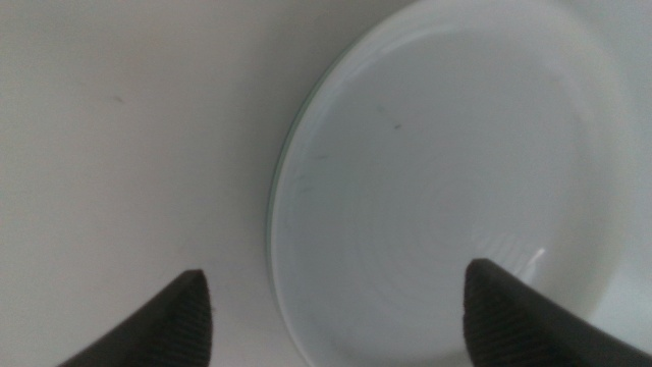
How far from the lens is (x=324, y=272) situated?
199 millimetres

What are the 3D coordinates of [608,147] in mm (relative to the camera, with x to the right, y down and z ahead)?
(149, -19, 245)

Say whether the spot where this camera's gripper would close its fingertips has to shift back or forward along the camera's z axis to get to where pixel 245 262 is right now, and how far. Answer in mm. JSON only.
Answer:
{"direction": "forward", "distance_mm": 65}

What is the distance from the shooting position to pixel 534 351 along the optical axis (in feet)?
0.279

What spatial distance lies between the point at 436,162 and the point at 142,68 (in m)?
0.129

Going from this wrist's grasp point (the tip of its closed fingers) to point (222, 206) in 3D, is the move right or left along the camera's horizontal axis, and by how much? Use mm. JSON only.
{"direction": "left", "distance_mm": 44}

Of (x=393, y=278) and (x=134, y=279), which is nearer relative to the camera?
(x=134, y=279)

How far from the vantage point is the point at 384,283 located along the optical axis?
0.211 metres

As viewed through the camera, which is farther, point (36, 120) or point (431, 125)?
point (431, 125)

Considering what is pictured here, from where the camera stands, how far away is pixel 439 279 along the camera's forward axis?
0.221 meters

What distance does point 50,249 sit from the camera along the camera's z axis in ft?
0.536

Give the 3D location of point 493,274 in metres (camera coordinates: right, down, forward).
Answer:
(0.039, 0.021, 0.106)

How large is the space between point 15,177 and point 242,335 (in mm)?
100

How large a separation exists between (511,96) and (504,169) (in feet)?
0.116

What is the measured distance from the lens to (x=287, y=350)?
0.196 metres

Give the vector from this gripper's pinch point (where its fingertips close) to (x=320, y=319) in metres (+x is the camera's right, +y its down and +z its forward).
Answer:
(-0.006, 0.028, 0.081)

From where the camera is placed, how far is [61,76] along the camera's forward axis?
0.516 feet

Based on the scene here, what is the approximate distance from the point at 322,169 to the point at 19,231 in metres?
0.112

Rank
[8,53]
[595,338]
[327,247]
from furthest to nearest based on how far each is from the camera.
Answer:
[327,247] → [8,53] → [595,338]

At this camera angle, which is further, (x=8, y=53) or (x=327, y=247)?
(x=327, y=247)

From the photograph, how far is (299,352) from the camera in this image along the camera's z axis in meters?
0.197

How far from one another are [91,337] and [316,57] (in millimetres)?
138

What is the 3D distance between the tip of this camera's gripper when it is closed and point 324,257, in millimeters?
79

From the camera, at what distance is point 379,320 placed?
0.212 meters

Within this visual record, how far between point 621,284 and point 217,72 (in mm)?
249

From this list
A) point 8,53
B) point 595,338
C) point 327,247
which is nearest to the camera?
point 595,338

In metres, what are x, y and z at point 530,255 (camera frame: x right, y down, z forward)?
(0.105, 0.037, 0.237)
